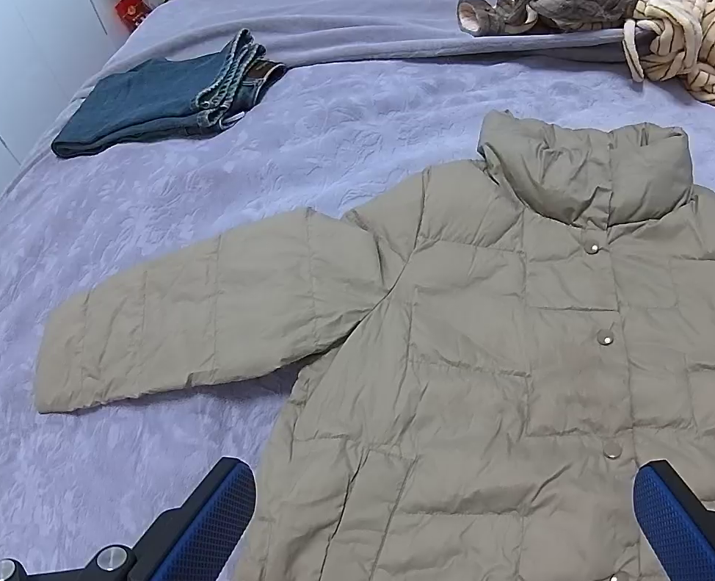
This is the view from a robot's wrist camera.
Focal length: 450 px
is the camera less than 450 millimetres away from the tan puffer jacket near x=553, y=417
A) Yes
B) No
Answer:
A
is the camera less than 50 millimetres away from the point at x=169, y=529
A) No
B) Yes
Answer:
A
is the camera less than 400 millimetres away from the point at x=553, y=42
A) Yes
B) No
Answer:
B
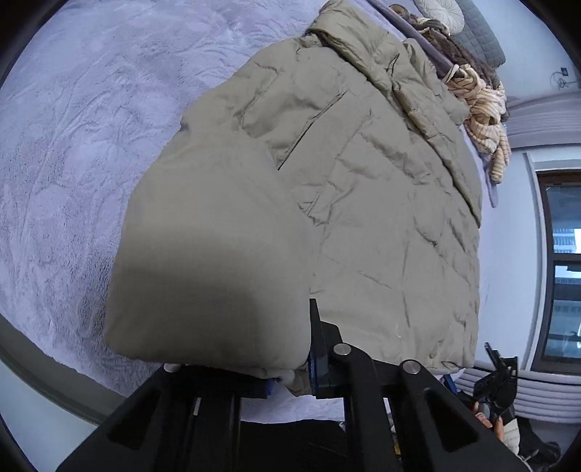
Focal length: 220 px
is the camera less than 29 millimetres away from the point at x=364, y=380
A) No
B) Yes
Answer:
A
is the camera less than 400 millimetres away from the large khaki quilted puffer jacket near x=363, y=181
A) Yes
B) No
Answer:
A
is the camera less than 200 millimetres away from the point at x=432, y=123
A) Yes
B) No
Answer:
B
